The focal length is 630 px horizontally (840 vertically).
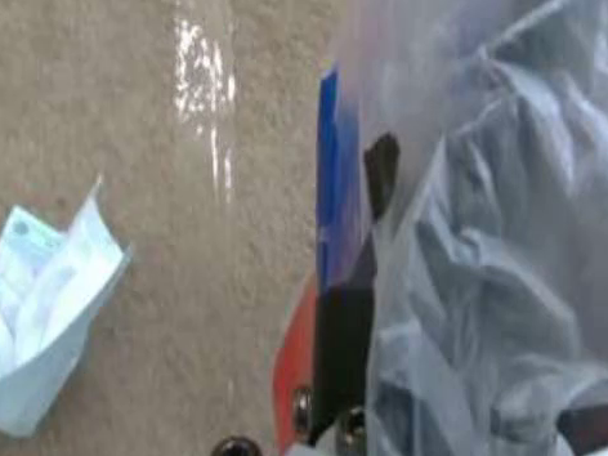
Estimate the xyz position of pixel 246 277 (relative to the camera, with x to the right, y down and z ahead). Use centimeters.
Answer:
(-3.6, 2.5, 41.5)

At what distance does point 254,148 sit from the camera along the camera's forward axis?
1.479 feet

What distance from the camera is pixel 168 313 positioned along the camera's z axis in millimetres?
391

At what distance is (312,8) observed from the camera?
51.2cm

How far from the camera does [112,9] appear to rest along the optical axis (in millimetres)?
453

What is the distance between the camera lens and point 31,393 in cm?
31.7

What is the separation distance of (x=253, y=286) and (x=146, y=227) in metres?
0.07

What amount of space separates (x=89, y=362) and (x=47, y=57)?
0.16m

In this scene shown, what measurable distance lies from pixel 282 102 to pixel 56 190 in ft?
0.54

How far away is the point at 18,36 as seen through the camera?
16.69 inches

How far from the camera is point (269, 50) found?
48.4 centimetres

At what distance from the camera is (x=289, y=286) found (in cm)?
42.3

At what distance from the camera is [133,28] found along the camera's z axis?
45.3 centimetres

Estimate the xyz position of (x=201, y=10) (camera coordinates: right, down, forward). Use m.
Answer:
(-0.074, -0.120, 0.477)

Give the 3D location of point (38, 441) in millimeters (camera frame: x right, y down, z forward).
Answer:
(-143, 87, 345)
